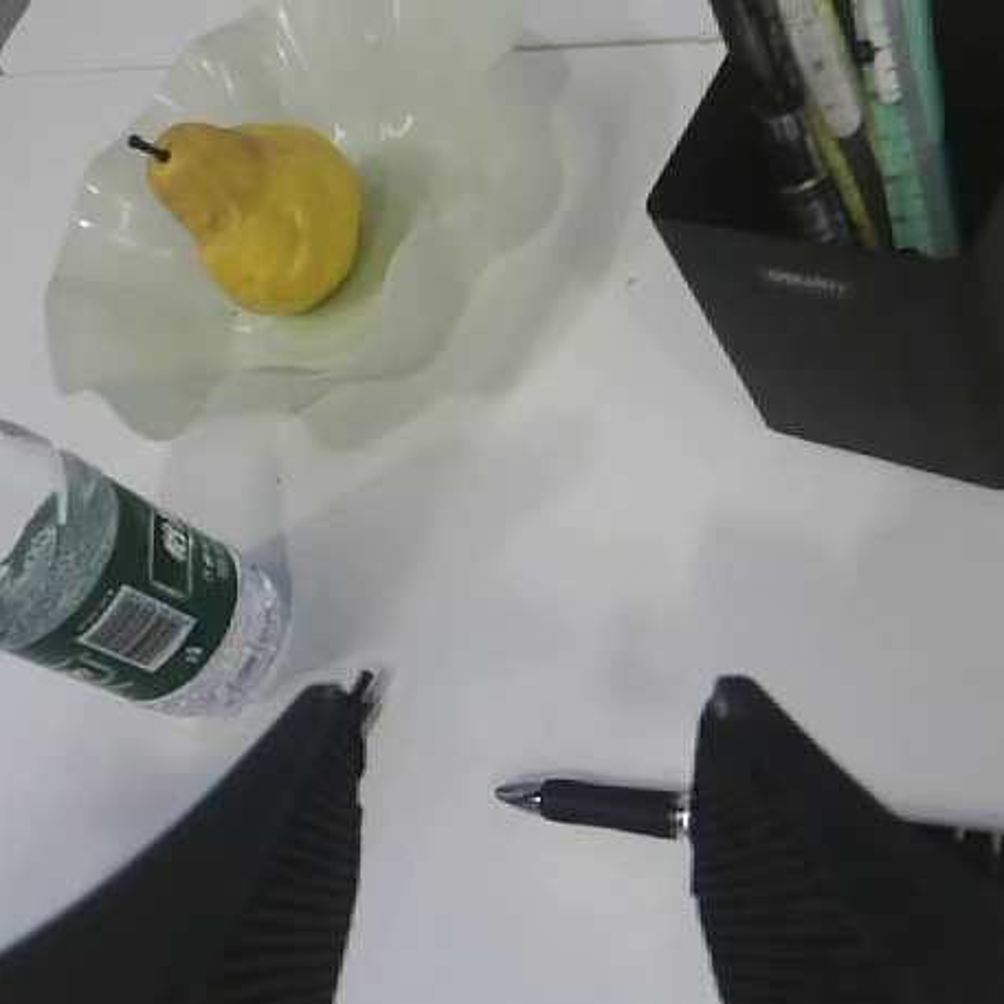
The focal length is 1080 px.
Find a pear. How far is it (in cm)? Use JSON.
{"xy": [269, 212], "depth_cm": 40.5}
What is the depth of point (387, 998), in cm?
30.2
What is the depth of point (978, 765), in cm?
25.7
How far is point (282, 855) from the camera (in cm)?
8.7
